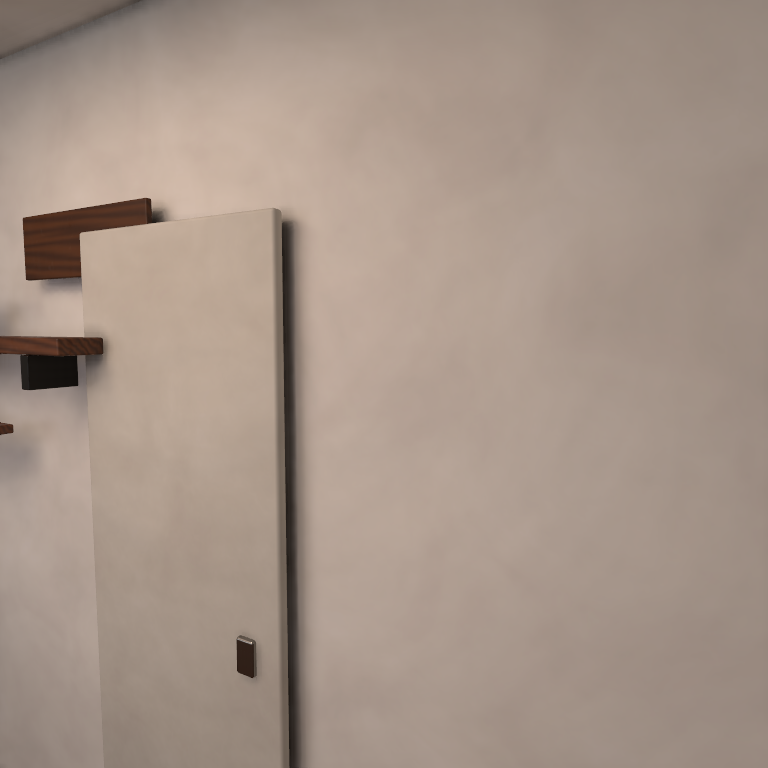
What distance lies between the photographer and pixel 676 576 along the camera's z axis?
42.18 inches

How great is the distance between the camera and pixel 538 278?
1153 millimetres

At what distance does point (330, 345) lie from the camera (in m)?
1.41

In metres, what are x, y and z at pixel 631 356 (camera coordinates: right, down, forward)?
(0.451, -0.050, 1.079)

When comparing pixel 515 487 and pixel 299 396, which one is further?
pixel 299 396

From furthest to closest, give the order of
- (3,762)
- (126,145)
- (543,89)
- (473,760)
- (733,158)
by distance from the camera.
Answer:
(3,762) > (126,145) > (473,760) > (543,89) > (733,158)

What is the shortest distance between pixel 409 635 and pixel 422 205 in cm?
96.8

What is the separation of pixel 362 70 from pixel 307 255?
16.69 inches

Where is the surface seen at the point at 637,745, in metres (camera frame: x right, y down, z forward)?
(0.484, 0.690, 1.130)

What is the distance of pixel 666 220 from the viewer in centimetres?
103.3

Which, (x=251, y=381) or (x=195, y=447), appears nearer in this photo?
(x=251, y=381)

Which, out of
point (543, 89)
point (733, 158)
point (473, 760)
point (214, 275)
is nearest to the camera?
point (733, 158)

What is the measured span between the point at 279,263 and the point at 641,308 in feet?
2.63

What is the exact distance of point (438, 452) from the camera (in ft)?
4.24

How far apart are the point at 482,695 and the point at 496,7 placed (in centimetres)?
141.5

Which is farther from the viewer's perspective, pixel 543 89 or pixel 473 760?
pixel 473 760

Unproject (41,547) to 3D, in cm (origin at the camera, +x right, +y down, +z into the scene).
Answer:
(-122.5, 58.5, 211.8)

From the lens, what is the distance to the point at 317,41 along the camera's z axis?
4.470 feet

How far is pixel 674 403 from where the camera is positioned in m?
1.05

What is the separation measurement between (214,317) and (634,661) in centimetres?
120.1

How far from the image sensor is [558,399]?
1.15 m

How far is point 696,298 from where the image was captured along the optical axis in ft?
3.35

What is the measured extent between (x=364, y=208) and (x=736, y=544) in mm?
988
